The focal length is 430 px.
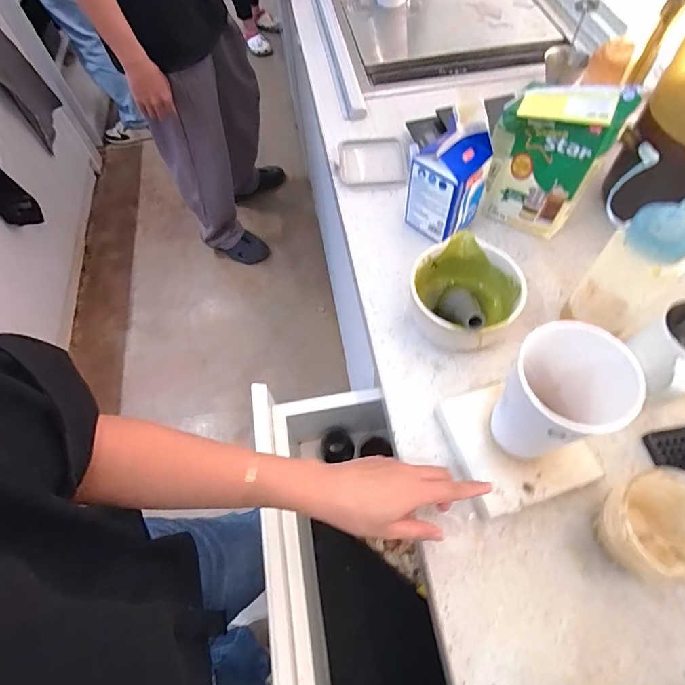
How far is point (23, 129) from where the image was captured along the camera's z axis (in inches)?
51.03

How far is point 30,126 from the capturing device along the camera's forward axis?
134.5cm

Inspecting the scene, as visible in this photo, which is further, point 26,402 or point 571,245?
point 571,245

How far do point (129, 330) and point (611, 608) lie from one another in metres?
1.446

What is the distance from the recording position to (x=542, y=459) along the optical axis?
1.382 ft

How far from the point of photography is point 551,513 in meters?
0.416

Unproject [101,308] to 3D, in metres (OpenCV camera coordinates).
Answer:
(-0.854, -0.121, 1.525)

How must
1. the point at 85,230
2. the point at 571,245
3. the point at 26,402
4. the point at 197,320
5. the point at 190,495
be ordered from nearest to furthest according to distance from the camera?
1. the point at 26,402
2. the point at 190,495
3. the point at 571,245
4. the point at 197,320
5. the point at 85,230

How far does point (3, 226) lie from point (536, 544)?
141.5cm

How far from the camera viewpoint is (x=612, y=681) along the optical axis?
351 mm

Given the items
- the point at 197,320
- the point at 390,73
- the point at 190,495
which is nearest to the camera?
the point at 190,495

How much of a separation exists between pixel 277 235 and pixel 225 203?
0.258 meters

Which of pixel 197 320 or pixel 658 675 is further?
pixel 197 320

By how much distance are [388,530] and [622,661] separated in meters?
0.224

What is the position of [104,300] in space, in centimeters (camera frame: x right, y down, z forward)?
(-85.3, -15.2, 154.0)

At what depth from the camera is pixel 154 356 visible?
1396 mm

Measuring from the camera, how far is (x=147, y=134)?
181.0 centimetres

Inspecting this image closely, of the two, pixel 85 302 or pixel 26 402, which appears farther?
pixel 85 302

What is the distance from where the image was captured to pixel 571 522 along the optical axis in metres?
0.409

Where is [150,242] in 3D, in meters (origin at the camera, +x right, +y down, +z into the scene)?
(-0.712, -0.370, 1.594)

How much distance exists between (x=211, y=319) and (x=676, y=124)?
4.167ft

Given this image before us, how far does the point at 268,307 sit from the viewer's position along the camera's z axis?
1476mm

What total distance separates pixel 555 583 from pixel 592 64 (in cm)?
58.0
